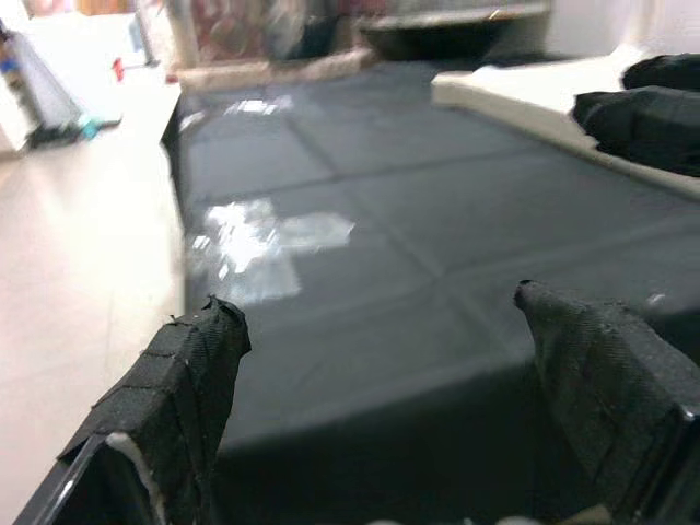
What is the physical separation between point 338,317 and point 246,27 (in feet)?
3.781

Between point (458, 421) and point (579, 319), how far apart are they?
0.139m

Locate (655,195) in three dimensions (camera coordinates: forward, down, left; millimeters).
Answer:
(384, -54, -254)

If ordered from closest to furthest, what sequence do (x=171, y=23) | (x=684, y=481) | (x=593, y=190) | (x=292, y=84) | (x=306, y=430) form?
(x=684, y=481) < (x=306, y=430) < (x=593, y=190) < (x=292, y=84) < (x=171, y=23)

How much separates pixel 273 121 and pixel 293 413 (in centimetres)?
51.9

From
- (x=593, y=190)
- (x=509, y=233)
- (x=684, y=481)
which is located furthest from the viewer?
(x=593, y=190)

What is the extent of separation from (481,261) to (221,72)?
3.575ft

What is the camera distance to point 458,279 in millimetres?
287

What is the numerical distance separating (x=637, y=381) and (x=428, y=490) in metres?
0.171

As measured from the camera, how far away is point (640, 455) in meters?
0.066

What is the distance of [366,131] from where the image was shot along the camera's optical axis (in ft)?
1.903

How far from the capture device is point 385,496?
0.205m

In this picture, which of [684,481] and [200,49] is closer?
[684,481]

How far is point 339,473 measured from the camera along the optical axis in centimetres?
19.3

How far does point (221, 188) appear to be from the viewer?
1.413 feet

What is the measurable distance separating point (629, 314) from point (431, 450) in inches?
5.90

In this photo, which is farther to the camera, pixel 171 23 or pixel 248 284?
pixel 171 23

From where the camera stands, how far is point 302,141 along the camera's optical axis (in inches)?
21.79

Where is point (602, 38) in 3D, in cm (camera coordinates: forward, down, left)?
(92.7, -45.1, -50.1)

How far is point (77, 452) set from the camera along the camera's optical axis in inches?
2.22

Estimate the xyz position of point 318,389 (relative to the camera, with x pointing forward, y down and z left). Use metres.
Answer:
(0.211, 0.061, 0.018)

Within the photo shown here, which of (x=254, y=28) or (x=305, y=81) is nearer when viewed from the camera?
(x=305, y=81)

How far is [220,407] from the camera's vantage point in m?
0.086
